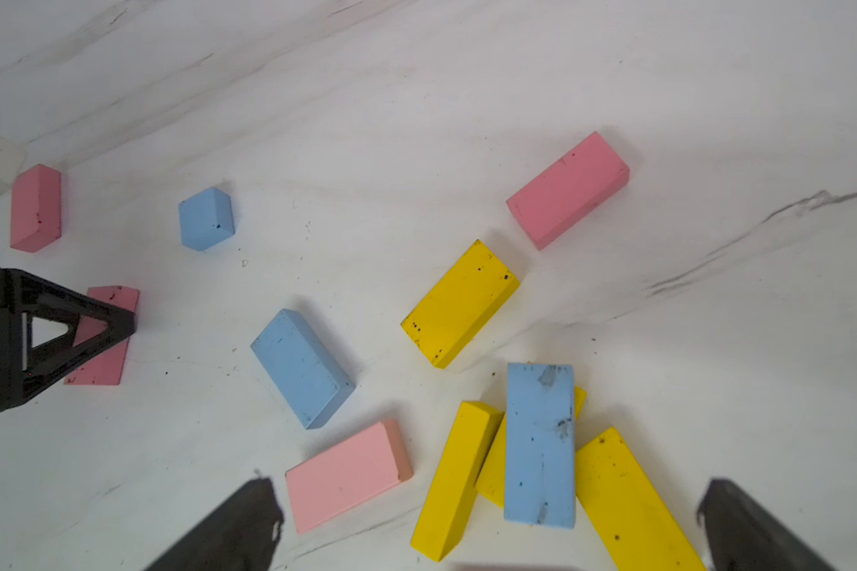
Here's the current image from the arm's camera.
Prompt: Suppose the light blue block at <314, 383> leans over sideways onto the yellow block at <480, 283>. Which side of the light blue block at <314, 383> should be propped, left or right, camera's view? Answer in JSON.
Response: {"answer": "right"}

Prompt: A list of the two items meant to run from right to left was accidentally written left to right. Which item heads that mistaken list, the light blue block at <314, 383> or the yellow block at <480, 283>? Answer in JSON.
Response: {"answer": "the light blue block"}

